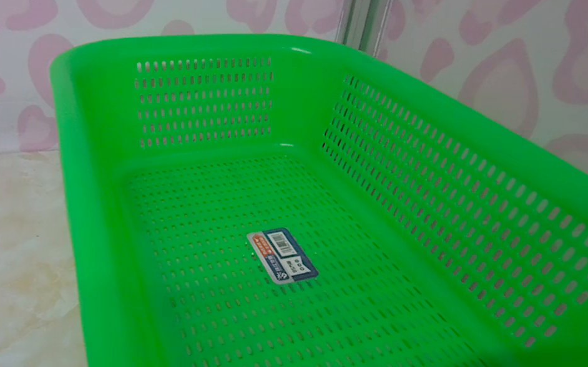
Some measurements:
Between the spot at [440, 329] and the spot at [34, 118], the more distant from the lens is the spot at [34, 118].
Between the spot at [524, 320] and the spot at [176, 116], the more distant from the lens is the spot at [176, 116].
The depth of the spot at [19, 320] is 8.6 inches.
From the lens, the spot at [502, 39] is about 14.5 inches away.
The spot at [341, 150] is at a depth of 15.3 inches.
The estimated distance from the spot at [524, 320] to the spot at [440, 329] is 1.7 inches.
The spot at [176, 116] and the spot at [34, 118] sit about 6.7 inches from each other.
